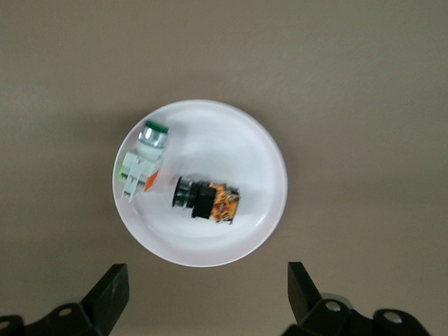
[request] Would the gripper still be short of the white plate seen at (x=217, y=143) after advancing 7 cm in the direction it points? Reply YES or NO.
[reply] YES
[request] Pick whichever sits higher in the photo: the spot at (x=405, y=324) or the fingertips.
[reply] the fingertips
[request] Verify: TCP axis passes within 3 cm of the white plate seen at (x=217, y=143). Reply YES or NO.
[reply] NO
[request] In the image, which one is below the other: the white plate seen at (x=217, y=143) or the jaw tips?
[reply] the jaw tips
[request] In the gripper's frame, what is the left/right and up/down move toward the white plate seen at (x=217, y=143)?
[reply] right by 0.3 cm, up by 7.2 cm
